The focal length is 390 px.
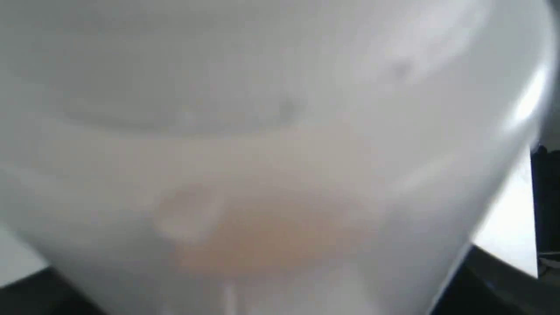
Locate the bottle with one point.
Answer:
[280,175]

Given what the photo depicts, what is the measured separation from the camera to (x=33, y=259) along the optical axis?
234mm

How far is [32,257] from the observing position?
9.21 inches
